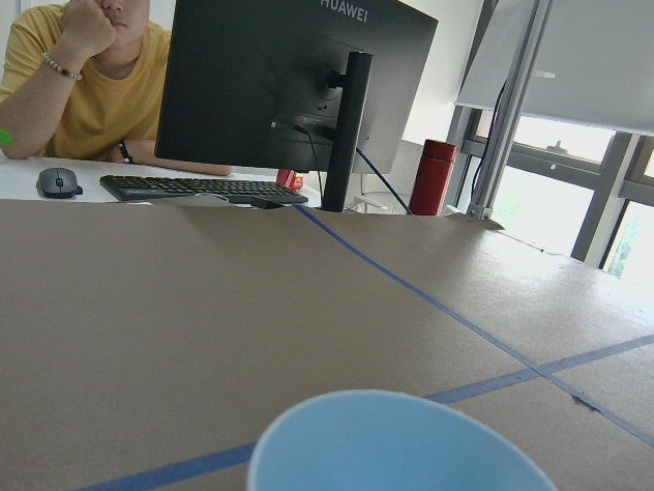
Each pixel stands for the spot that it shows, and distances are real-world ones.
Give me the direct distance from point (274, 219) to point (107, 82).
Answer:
74.5 centimeters
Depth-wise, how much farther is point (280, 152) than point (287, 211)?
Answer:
12.1 centimeters
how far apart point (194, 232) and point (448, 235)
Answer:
39.3 centimeters
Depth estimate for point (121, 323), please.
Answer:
31.6 centimeters
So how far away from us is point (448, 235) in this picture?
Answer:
73.0 centimeters
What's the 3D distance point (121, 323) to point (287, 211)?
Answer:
36.6 centimeters
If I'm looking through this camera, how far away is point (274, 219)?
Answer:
61.8 centimeters
